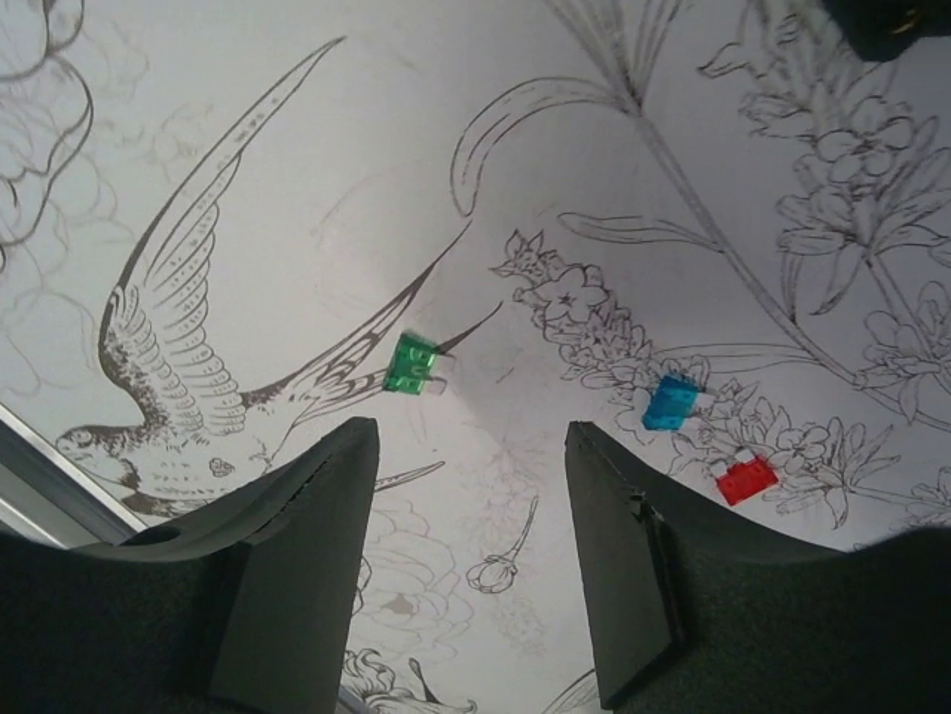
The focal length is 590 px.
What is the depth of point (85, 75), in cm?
13.9
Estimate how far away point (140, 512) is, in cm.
21.2
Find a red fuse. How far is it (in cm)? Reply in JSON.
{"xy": [748, 476], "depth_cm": 20.4}
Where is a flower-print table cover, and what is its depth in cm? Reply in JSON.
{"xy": [605, 197], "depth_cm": 15.5}
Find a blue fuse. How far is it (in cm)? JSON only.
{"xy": [675, 397], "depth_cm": 18.5}
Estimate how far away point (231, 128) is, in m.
0.14
